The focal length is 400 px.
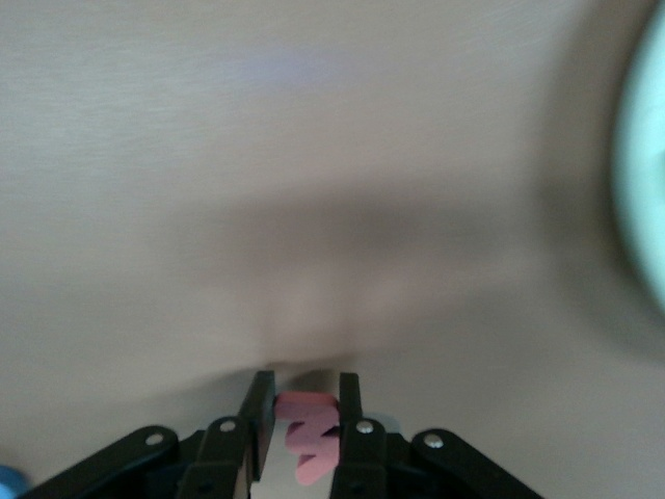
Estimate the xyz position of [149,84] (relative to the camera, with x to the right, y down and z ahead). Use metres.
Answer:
(-0.065, -0.058, 0.140)

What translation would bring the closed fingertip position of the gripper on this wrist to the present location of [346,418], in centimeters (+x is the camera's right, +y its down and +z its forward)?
(1.4, -0.8, -4.0)

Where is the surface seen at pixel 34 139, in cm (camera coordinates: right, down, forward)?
(-10.5, -3.9, 13.9)

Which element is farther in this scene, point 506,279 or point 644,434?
point 644,434

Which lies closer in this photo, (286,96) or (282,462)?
(286,96)

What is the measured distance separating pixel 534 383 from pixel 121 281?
0.597ft

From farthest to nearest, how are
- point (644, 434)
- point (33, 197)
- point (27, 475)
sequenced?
1. point (644, 434)
2. point (27, 475)
3. point (33, 197)

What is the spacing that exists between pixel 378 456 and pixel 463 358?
85 mm

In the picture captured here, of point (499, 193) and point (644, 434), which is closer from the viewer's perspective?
point (499, 193)

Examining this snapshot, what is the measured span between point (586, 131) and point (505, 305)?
3.03 inches

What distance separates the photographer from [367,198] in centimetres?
15.6

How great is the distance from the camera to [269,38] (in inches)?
5.54

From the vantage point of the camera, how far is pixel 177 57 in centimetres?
13.9

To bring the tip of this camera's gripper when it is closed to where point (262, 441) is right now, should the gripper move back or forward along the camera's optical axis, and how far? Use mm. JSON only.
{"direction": "back", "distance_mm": 30}

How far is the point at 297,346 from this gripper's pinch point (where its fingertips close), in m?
0.02

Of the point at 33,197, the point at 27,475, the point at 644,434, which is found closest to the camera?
the point at 33,197

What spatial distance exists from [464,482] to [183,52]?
15.5cm

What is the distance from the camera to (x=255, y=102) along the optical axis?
0.474ft

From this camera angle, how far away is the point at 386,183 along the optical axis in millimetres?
156

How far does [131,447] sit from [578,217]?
17.9 cm

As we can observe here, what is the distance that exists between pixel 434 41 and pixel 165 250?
12.7 cm

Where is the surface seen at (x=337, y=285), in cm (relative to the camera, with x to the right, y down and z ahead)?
(0.1, 1.4, 16.3)

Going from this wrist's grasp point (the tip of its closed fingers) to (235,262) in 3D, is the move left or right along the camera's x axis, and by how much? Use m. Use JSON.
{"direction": "left", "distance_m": 0.028}

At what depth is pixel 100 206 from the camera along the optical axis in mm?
146

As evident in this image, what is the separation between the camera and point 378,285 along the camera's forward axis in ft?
0.54

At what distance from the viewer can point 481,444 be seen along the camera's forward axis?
187 millimetres

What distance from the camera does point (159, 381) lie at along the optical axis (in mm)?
163
